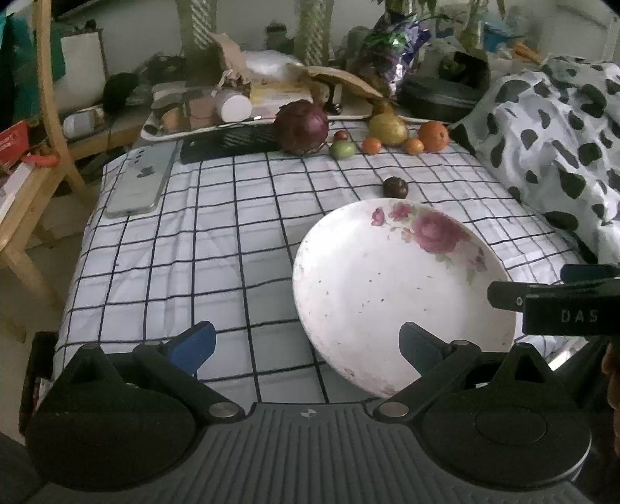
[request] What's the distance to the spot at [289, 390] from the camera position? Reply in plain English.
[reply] 19.0 cm, roughly.
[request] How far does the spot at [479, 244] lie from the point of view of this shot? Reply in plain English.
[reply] It's 25.2 cm away.
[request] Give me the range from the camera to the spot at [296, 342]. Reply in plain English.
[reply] 21.5 cm or so.
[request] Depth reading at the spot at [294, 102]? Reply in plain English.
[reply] The spot at [294, 102] sits about 34.0 cm away.
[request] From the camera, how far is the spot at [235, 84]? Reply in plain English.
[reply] 42.0 cm or so.
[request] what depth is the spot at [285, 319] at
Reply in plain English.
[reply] It's 22.7 cm away.
